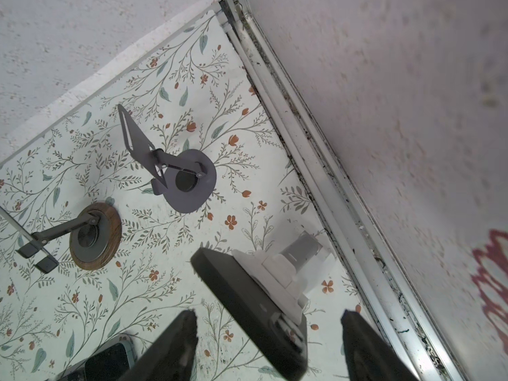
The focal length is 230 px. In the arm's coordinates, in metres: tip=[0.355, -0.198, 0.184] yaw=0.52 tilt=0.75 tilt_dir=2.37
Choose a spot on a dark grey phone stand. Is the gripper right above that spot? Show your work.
Dark grey phone stand: pixel (185, 184)
Spot straight below the gripper: (267, 324)
Offset right in the image ≈ -0.160 m
Offset up in the image ≈ 0.116 m
Image right, in the arm's axes = (cos(yaw), sin(yaw)) = (cos(0.52), sin(0.52)) = (0.868, 0.497)
Image up, in the arm's axes = (-sin(yaw), cos(yaw)) = (-0.497, 0.868)
Move = offset right × image right + offset up × image up = -0.160 × (0.868, 0.497) + 0.116 × (-0.497, 0.868) = (-0.197, 0.021) m
Target = tip + move = (0.355, -0.198) + (-0.197, 0.021) = (0.158, -0.177) m
Distance to move = √((-0.197)² + 0.021²) = 0.198 m
Lined up (within 0.02 m)? 0.198 ≥ 0.02, so no
